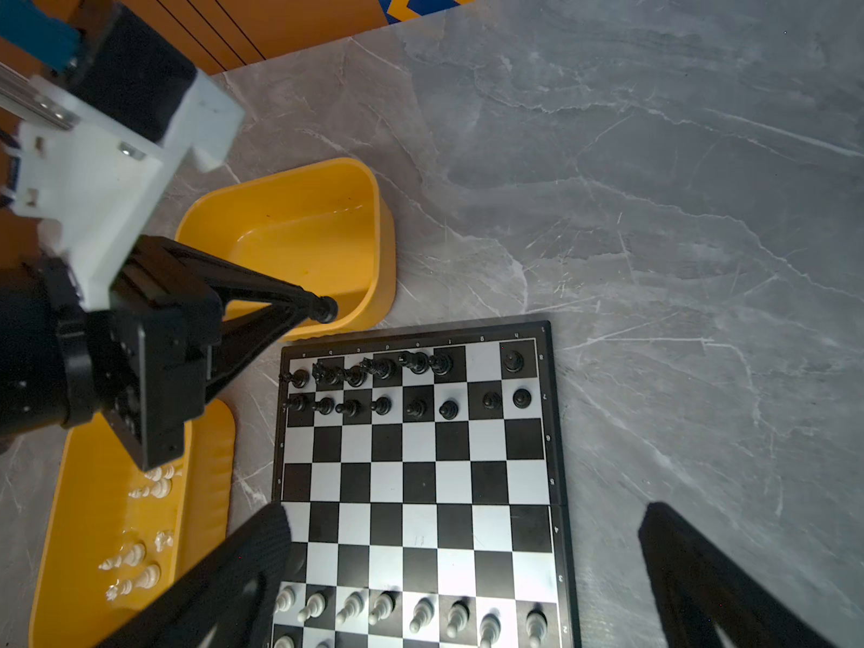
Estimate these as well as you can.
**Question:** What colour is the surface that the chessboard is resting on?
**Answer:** The surface is grey with white veins.

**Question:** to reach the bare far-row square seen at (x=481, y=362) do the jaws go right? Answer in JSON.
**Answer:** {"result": true}

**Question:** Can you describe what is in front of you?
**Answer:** A chessboard sits on a marble-patterned surface, with dark pieces lined up on the far side and pale pieces on the near side. Two yellow bins are to the left, one of them holding some pale pieces. A robot arm with a black gripper reaches in from the left, holding a small dark object over the other bin.

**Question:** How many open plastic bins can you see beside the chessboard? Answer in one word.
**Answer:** Two

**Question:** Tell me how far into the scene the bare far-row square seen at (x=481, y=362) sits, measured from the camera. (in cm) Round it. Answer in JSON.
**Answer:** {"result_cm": 33}

